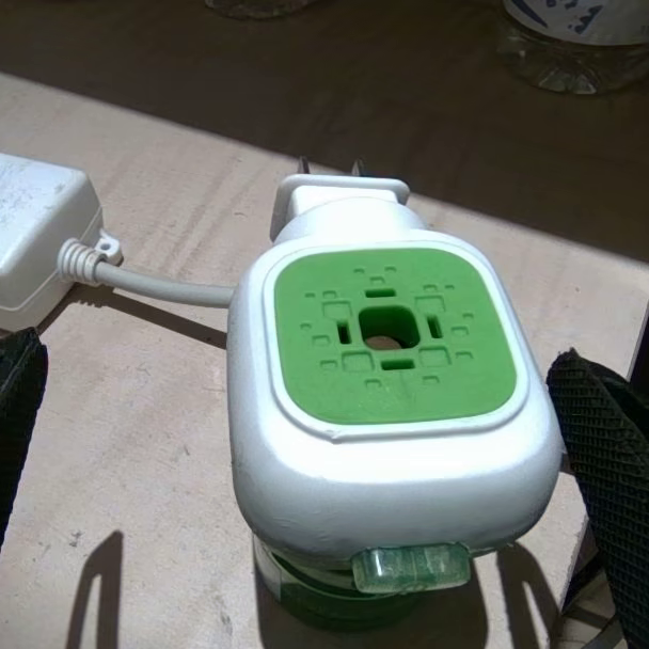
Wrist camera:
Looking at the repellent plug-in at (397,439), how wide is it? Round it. I'd say 5 centimetres.
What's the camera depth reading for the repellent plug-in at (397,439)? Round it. Roughly 10 centimetres.
